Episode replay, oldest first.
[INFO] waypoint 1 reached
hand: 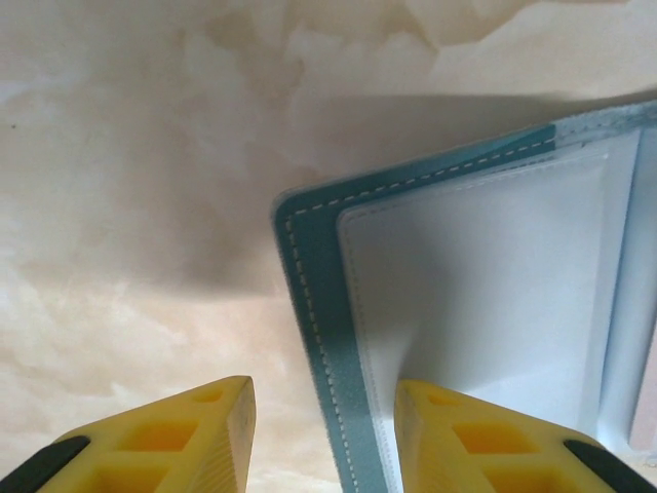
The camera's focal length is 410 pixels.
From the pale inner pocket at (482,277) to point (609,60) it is 50 mm.
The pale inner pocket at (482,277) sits 93 mm from the camera.
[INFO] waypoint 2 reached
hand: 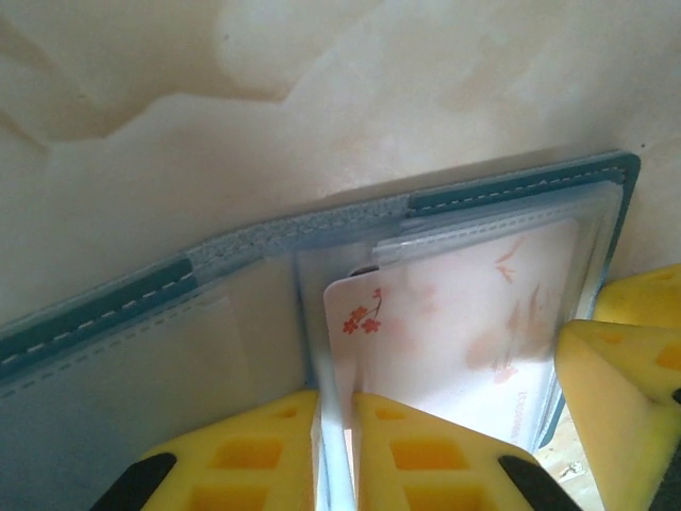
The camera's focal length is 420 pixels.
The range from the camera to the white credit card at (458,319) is 93 mm.
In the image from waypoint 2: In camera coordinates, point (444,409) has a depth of 104 mm.
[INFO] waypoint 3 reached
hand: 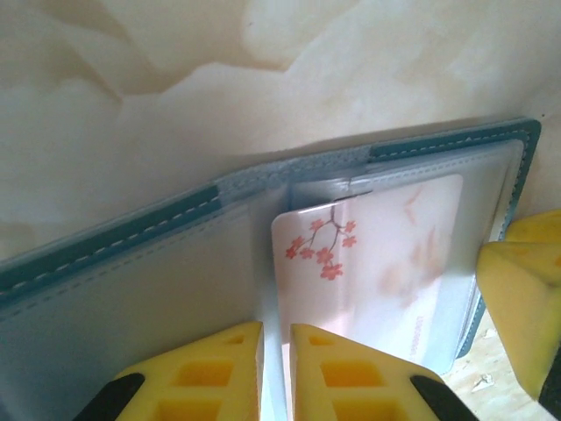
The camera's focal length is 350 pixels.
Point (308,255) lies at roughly 88 mm from the camera.
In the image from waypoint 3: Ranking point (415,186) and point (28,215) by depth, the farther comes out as point (415,186).
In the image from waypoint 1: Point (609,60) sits 78 mm from the camera.
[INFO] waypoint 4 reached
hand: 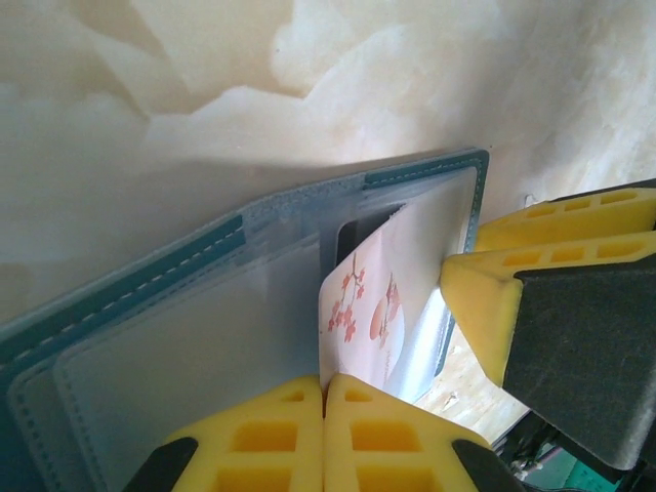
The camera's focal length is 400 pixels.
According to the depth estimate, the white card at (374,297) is 114 mm from the camera.
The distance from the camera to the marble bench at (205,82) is 76 mm.
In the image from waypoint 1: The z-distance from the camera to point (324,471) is 148 mm.
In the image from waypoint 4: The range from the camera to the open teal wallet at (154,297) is 85 mm.
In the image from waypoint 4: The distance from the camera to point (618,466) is 104 mm.
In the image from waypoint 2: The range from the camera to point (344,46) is 64 mm.
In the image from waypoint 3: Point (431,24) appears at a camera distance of 80 mm.
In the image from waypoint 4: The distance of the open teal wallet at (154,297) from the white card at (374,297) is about 58 mm.
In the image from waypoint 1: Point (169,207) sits 101 mm from the camera.
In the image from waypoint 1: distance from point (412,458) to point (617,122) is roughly 79 mm
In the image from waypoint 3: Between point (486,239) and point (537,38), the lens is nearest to point (537,38).
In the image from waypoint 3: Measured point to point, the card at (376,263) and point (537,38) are 73 mm apart.
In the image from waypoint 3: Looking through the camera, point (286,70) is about 74 mm away.
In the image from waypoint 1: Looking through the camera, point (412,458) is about 78 mm away.
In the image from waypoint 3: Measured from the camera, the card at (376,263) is 98 mm away.
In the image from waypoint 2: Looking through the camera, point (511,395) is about 113 mm away.
